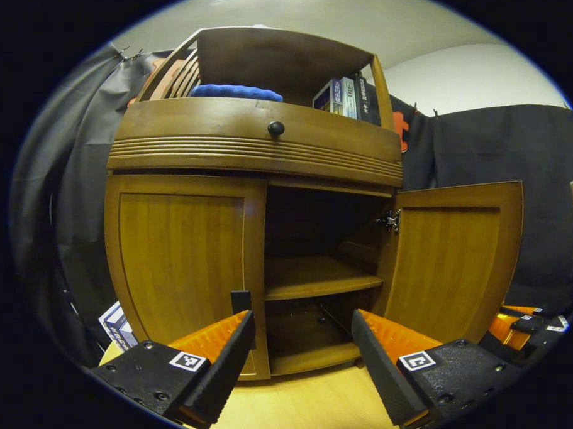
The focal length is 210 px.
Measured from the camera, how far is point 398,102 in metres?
0.77

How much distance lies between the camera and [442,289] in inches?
9.32

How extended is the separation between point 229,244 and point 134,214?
0.17m

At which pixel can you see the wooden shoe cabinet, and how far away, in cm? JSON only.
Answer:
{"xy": [255, 143], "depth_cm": 28.9}

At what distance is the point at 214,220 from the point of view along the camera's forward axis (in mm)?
288

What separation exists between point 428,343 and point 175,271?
334 mm

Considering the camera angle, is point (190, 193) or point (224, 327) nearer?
point (224, 327)

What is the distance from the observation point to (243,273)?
0.31m

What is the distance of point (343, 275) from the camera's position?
0.42 meters

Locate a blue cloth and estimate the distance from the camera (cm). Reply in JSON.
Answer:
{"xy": [242, 91], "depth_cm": 31.7}

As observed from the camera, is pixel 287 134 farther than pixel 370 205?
No

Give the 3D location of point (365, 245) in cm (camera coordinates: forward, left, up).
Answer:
(45.8, -19.2, -8.5)

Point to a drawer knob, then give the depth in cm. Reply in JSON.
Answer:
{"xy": [276, 127], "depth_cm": 28.3}

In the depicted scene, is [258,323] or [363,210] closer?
[258,323]

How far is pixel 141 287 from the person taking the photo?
0.26 meters

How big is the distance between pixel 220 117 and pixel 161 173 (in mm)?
134

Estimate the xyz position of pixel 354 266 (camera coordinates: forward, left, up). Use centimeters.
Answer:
(48.6, -17.5, -15.3)

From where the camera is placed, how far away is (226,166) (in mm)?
276

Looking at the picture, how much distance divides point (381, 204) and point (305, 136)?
0.777ft

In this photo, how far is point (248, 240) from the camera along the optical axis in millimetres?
306

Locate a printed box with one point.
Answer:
(116,325)

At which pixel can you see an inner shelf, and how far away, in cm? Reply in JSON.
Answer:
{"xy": [318, 277], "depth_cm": 40.9}
